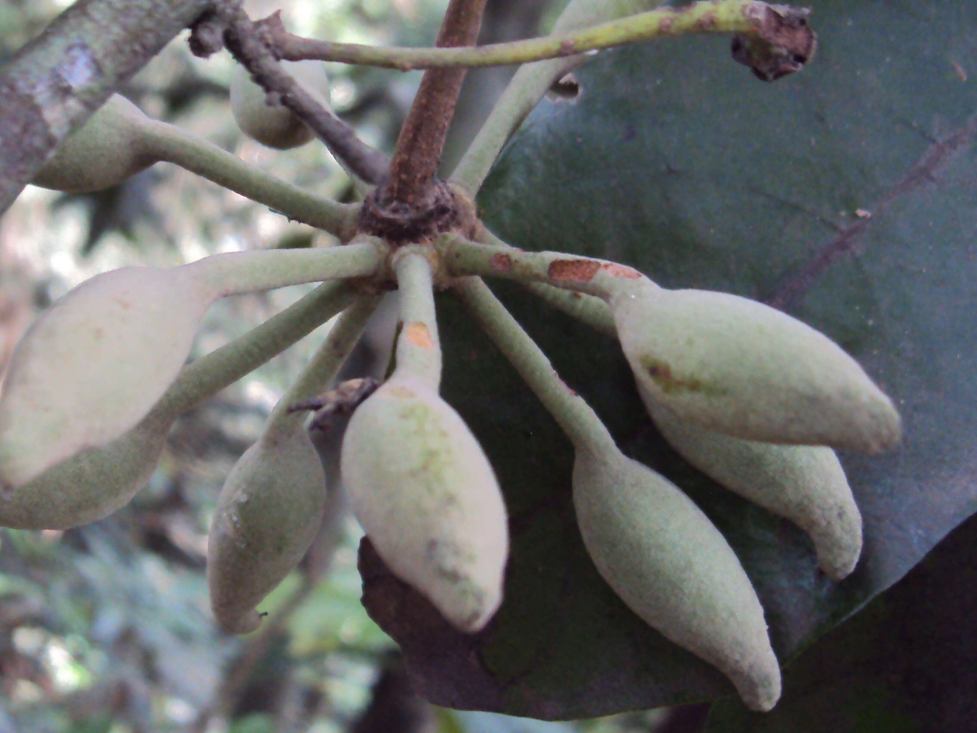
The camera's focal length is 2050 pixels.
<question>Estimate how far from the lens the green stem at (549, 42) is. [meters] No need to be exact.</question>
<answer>About 0.19 meters</answer>
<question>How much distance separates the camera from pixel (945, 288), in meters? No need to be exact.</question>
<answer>About 0.23 meters</answer>
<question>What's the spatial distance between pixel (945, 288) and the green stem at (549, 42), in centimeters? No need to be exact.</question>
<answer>About 6 centimeters</answer>
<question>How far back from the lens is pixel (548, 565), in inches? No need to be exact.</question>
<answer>About 9 inches</answer>
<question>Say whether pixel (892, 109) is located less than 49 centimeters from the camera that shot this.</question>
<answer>Yes</answer>
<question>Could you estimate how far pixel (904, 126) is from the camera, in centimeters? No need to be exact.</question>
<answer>About 23 centimeters</answer>
